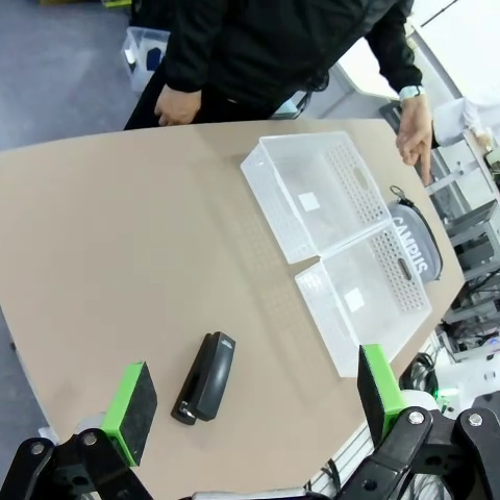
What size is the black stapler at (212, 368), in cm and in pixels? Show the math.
Physical span: about 12.0 cm
Endpoints: (188, 424), (227, 336)
Apparent span = sqrt((227 - 188)^2 + (424 - 336)^2) = 96 px
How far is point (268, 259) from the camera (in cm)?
60.2
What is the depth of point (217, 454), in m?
0.440
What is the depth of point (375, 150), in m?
0.973
